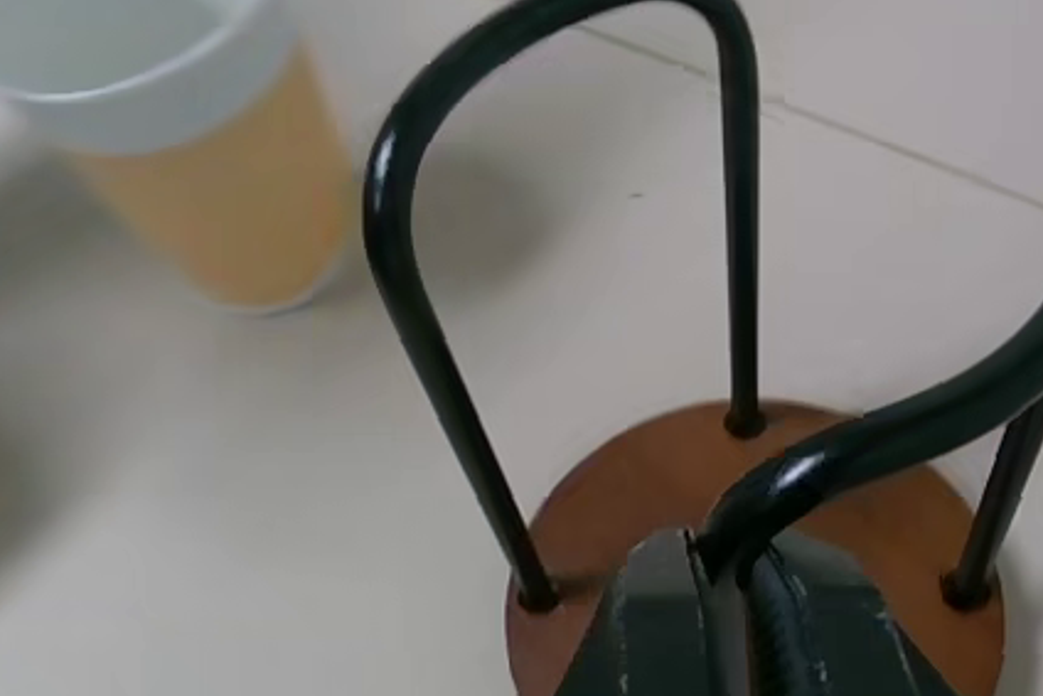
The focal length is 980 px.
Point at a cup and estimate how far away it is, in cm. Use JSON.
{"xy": [237, 126], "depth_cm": 22.9}
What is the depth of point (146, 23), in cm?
25.4
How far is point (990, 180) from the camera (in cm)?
27.9
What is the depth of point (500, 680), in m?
0.221
